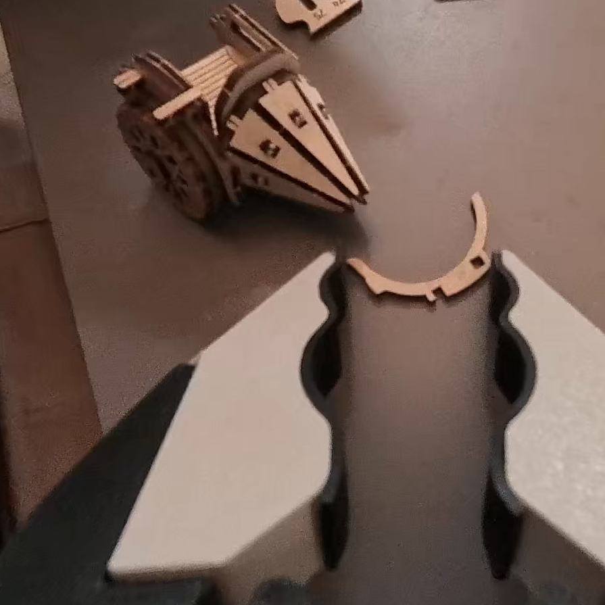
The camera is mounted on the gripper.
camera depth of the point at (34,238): 27 centimeters
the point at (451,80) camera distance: 16 centimeters
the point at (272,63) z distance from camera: 14 centimeters
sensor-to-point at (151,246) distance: 17 centimeters
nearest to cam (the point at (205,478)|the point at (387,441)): the point at (205,478)
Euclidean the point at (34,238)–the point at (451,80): 19 centimeters
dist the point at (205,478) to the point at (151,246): 11 centimeters
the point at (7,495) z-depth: 23 centimeters
